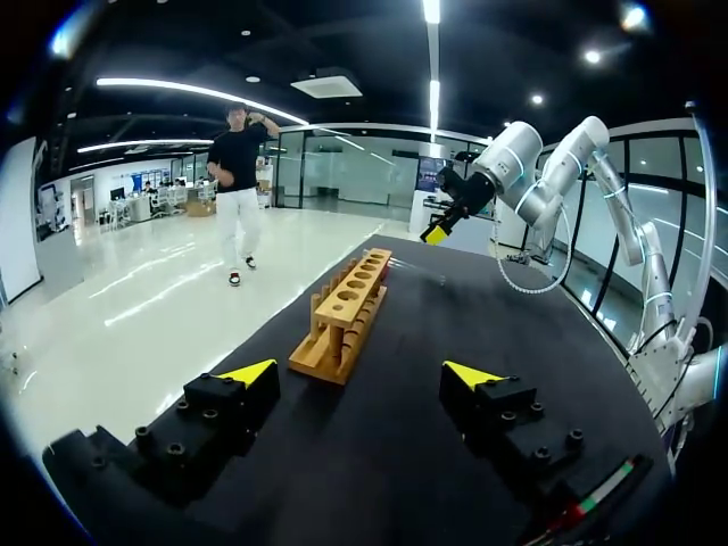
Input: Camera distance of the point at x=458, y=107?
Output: That's 316.3 centimetres.
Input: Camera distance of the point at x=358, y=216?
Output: That's 511.6 centimetres.
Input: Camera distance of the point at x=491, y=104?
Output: That's 267.6 centimetres.
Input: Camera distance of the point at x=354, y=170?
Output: That's 539.6 centimetres.
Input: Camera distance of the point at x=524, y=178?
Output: That's 42.3 centimetres.
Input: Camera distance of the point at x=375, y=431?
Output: That's 18.9 centimetres.
